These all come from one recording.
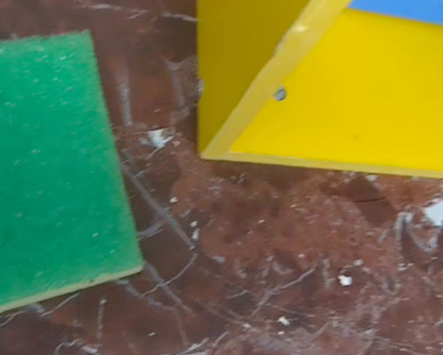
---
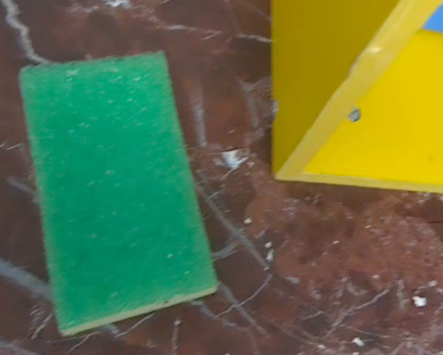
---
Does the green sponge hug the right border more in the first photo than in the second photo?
No.

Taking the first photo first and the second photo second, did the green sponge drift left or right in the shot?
Right.

